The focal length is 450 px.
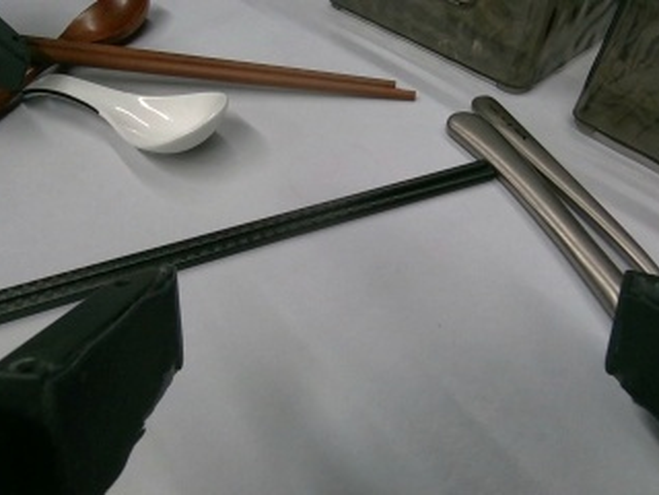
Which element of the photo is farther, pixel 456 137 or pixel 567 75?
pixel 567 75

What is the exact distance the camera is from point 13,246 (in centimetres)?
18.2

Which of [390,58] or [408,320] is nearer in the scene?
[408,320]

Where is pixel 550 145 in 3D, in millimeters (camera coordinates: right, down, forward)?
(99, -45, 195)

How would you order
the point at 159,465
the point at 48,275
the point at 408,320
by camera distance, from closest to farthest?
the point at 159,465
the point at 408,320
the point at 48,275

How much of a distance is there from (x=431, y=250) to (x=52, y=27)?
0.967 ft

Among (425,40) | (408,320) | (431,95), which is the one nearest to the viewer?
(408,320)

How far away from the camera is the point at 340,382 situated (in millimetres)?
136

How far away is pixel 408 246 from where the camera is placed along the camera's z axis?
166mm

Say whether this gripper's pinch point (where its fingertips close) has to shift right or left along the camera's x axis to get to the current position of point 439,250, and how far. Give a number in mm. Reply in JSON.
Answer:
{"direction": "right", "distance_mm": 27}

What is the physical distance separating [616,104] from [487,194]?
68 mm

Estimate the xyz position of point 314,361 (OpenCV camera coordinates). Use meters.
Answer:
(-0.005, 0.036, 0.142)

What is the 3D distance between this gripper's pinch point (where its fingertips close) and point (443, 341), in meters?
0.045

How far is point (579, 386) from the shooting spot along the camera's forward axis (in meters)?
0.129

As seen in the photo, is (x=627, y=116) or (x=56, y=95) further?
(x=56, y=95)

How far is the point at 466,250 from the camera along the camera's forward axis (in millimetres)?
163

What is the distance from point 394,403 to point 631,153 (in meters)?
0.150

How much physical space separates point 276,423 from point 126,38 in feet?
0.856

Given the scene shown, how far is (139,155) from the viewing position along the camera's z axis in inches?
8.28

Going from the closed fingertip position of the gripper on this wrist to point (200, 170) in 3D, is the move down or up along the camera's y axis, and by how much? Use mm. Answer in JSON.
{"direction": "up", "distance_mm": 41}

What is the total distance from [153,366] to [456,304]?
0.103m

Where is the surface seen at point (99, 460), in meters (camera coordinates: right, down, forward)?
(-0.032, 0.029, 0.063)

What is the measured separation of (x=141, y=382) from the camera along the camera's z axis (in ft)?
0.235

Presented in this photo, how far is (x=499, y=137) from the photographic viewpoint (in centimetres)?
19.4

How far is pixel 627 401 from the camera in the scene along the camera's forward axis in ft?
0.411

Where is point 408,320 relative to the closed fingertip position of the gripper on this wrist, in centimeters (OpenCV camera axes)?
(1.3, 1.8, 3.6)

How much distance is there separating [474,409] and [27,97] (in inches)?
10.49
